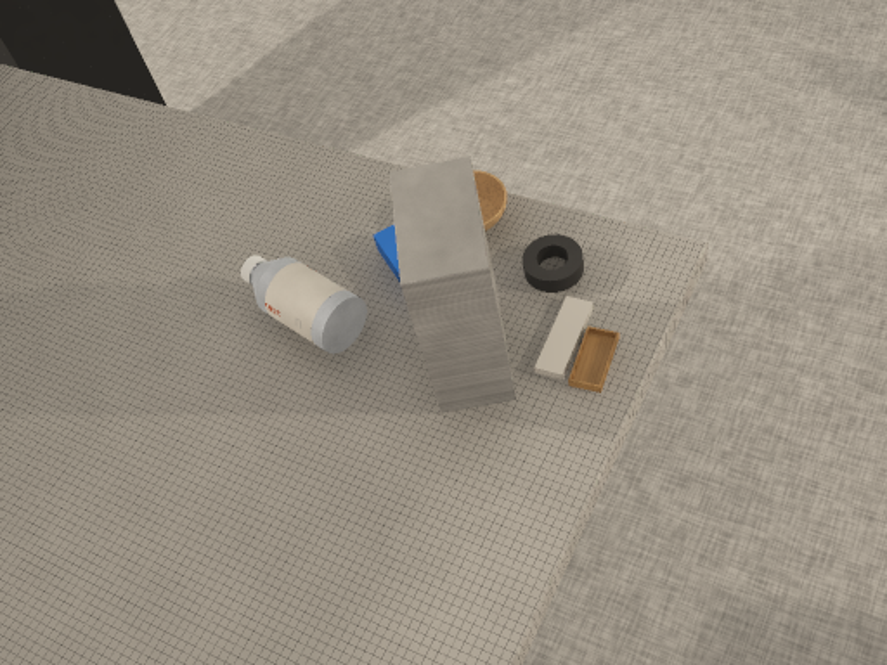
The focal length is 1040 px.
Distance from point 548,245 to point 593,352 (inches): 5.2
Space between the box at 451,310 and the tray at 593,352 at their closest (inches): 2.0
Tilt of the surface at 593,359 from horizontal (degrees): 0
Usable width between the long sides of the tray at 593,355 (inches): 1.1
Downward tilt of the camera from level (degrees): 52
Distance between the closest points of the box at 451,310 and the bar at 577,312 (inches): 0.9
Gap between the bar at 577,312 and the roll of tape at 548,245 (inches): 0.5
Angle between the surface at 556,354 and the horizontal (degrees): 0
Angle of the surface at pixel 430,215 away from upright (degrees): 90
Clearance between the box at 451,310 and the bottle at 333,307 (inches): 2.3
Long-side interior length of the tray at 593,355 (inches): 2.4
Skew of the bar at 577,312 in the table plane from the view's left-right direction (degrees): 66
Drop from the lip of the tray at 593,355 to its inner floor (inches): 0.3
